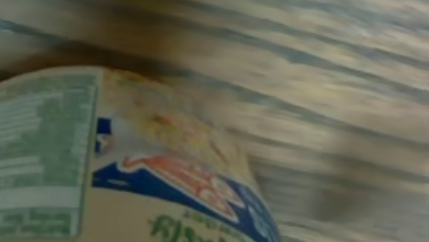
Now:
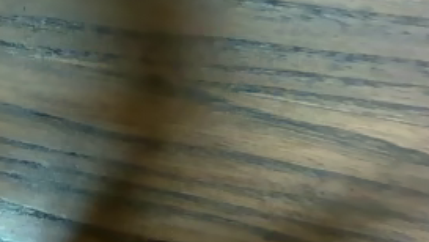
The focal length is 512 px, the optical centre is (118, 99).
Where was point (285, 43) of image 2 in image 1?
out of view
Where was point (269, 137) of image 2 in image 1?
out of view
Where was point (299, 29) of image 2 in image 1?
out of view
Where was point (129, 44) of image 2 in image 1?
out of view
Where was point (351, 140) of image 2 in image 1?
out of view
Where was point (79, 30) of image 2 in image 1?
out of view
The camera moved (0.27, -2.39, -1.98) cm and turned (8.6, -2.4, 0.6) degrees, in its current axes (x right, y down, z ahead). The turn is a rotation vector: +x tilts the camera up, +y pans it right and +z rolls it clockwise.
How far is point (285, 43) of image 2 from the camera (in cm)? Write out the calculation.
Same point in image 1: out of view, so can't triangulate
Depth ≈ 10.1 cm
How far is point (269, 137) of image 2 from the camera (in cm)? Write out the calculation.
Same point in image 1: out of view, so can't triangulate
Depth ≈ 10.6 cm
